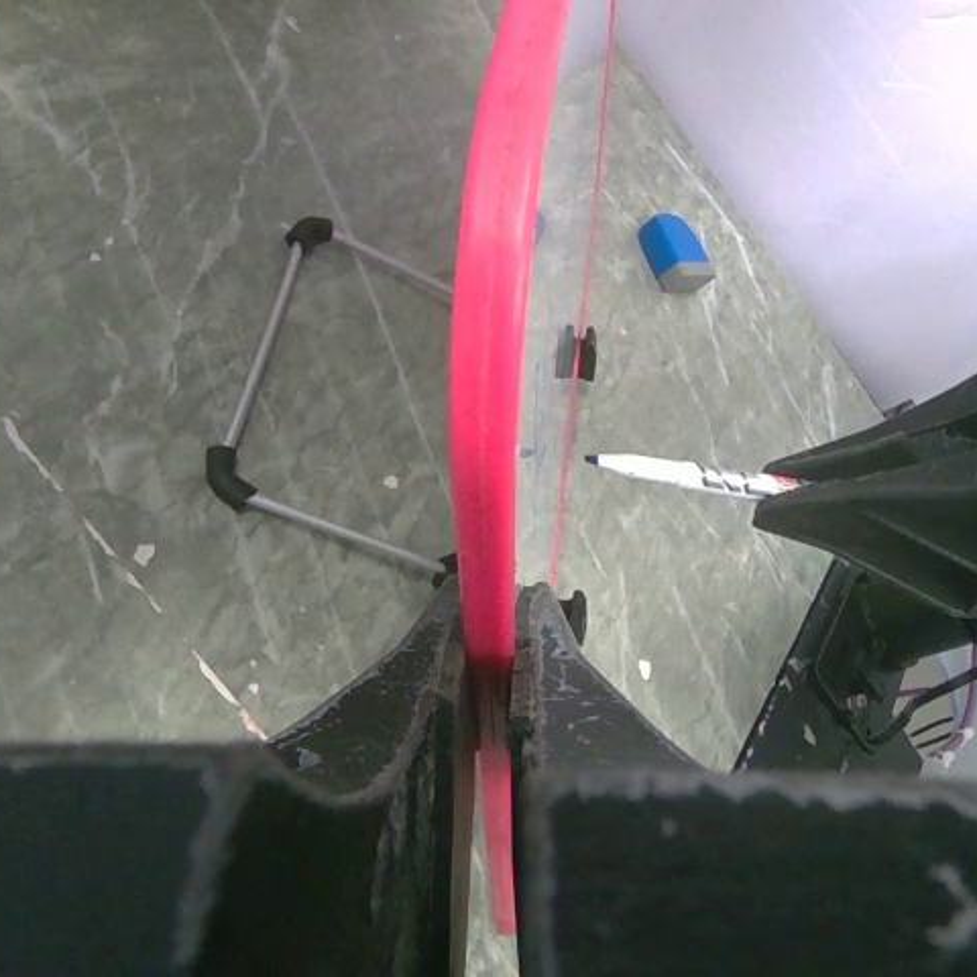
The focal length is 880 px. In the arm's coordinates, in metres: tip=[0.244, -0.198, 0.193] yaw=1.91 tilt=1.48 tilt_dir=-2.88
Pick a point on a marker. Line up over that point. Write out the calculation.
Marker: at (695, 477)
Spot straight below the gripper: (149, 794)
Gap right in the picture ≈ 0.123 m
Gap up in the picture ≈ 0.104 m
Picture right, in the arm's axes = (cos(yaw), sin(yaw)) = (cos(1.91), sin(1.91)) = (-0.333, 0.943)
Picture up, in the arm's axes = (-sin(yaw), cos(yaw)) = (-0.943, -0.333)
Move = gap right × picture right + gap up × picture up = 0.123 × (-0.333, 0.943) + 0.104 × (-0.943, -0.333) = (-0.139, 0.081) m
Goal = tip + move = (0.244, -0.198) + (-0.139, 0.081) = (0.105, -0.117) m
Length of the move = √((-0.139)² + 0.081²) = 0.161 m
Lined up to begin with (within 0.02 m)? 0.161 ≥ 0.02, so no
